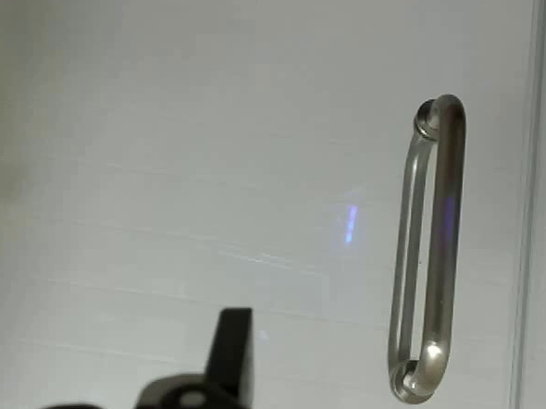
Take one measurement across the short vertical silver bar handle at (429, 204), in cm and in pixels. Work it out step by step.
Actual size ≈ 22.4 cm
Endpoints: (415, 403), (438, 96)
Size in pixels = √((438 - 415)² + (403 - 96)²) = 308 px
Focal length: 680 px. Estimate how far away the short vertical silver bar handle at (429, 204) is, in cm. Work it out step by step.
Distance from the camera = focal length × actual size / size in pixels = 680 × 22.4 / 308 = 49.5 cm
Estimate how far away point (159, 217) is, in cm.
115.8
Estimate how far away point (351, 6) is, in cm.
120.2
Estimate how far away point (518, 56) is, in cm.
120.3
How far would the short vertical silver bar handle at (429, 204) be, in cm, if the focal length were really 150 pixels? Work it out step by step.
Distance from the camera = focal length × actual size / size in pixels = 150 × 22.4 / 308 = 10.9 cm
